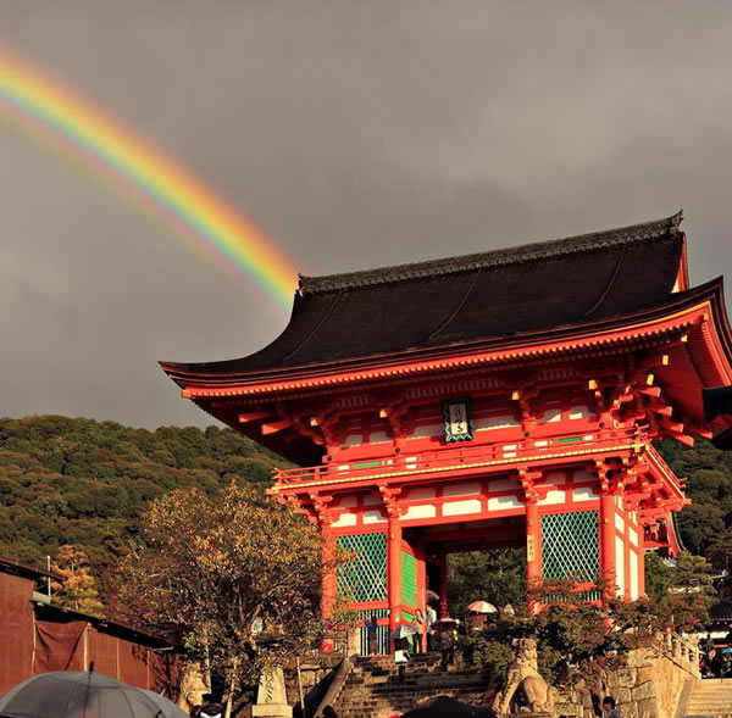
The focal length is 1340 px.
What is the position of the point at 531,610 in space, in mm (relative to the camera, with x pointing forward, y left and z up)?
(30859, -3819, -5806)

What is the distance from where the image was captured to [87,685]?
13430 mm

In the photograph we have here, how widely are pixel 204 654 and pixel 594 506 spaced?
11622mm

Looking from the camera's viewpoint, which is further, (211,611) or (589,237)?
(589,237)

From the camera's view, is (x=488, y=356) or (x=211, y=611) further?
(x=488, y=356)

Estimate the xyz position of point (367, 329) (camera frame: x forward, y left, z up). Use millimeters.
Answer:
(40812, -56, 895)

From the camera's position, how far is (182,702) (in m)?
28.4

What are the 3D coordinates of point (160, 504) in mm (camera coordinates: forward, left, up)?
(31453, 4841, -3419)

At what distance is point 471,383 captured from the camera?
37.2m

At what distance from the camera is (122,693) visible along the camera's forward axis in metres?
13.7

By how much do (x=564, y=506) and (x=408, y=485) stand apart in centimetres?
447

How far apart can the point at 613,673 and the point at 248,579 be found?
847 cm

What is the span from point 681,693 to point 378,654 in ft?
25.7

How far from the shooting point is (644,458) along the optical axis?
35969 mm

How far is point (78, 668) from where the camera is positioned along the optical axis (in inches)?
1008

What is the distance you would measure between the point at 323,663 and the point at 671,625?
8710 mm

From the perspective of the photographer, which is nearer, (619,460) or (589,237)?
(619,460)

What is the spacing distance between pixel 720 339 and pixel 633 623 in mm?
10145

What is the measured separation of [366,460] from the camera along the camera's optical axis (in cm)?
3831

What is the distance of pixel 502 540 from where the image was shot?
135ft

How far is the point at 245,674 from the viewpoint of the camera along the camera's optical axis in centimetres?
2928
